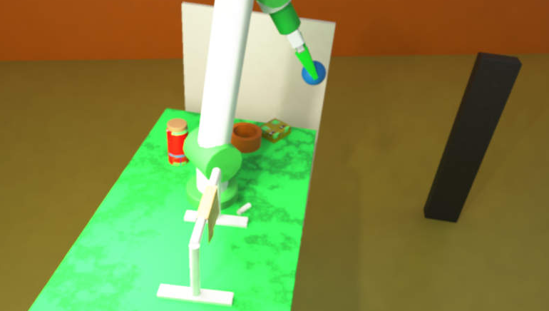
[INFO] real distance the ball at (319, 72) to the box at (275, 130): 0.34 meters
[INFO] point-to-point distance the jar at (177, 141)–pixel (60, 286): 0.48 meters
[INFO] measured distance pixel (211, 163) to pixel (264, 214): 0.21 meters
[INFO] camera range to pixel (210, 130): 1.15 meters
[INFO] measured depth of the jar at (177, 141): 1.34 meters
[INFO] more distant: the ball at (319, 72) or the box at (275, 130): the box
